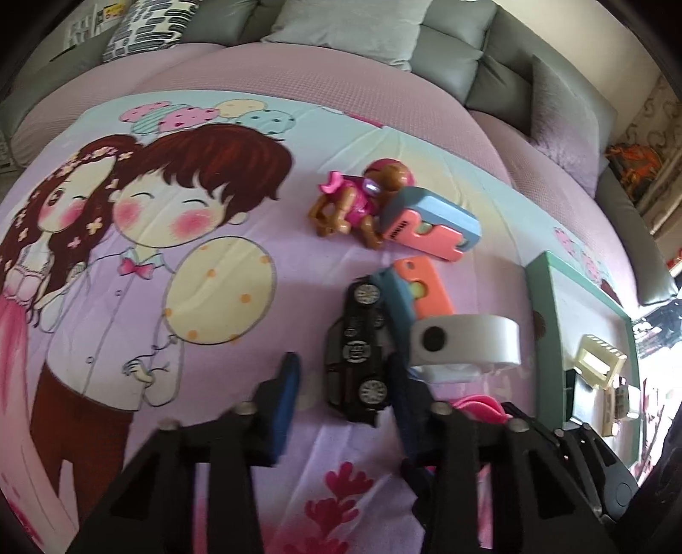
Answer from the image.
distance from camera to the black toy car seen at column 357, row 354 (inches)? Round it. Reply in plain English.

Relative to the camera, the black toy car seen at column 357, row 354 sits at a depth of 4 in.

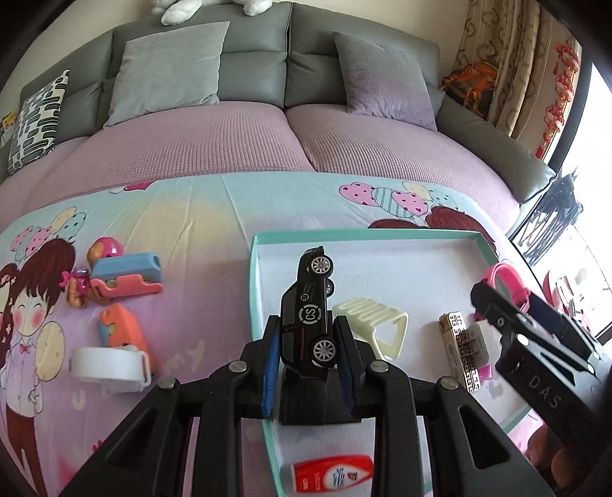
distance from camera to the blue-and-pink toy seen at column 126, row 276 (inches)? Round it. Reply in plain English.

Relative to the camera, the blue-and-pink toy seen at column 126, row 276 sits at a depth of 6 in.

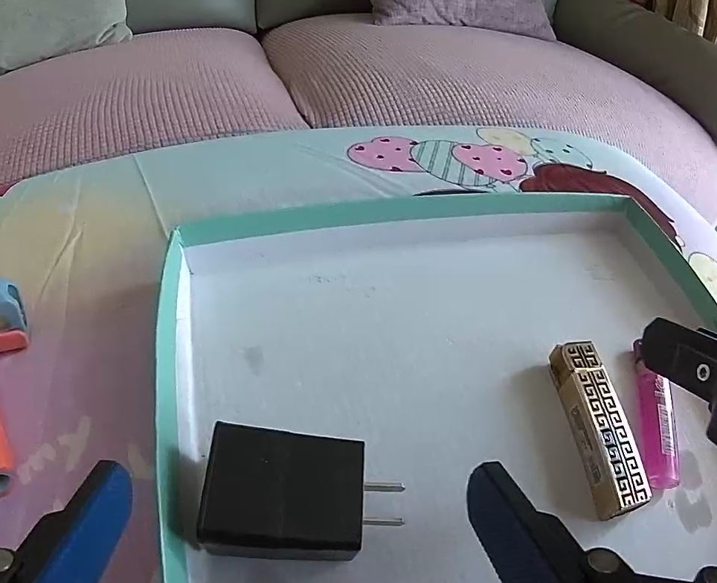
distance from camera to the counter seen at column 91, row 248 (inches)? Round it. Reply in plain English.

Relative to the camera, the counter seen at column 91, row 248 sits at a depth of 9 in.

